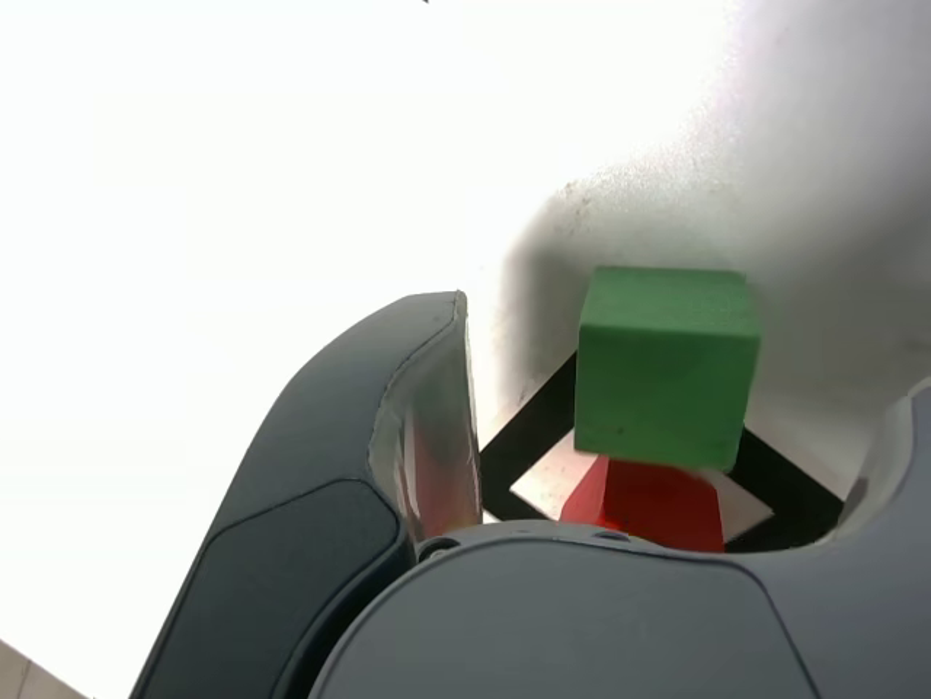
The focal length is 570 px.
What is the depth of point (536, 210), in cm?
16.5
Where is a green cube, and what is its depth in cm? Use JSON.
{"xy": [666, 335], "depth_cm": 13.1}
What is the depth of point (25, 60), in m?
0.193
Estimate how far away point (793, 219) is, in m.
0.146
